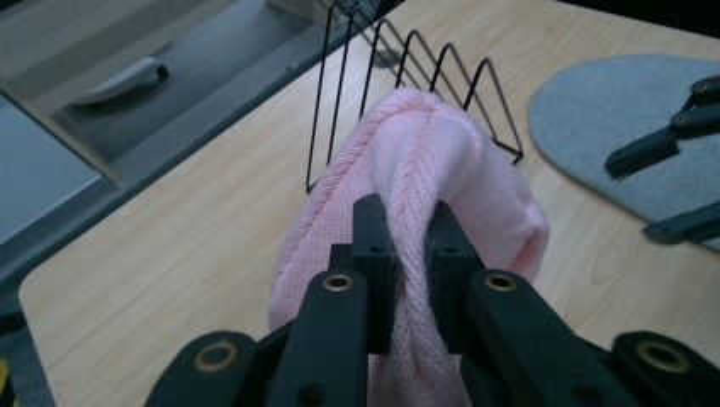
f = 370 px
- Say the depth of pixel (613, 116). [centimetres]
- 41.1 centimetres.
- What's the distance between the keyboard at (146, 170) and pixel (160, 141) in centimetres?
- I can't spot any keyboard.
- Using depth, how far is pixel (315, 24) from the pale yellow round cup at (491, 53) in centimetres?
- This image doesn't seem to have a pale yellow round cup in it.
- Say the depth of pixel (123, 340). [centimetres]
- 36.3 centimetres.
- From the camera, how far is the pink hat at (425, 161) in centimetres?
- 9.7 centimetres.
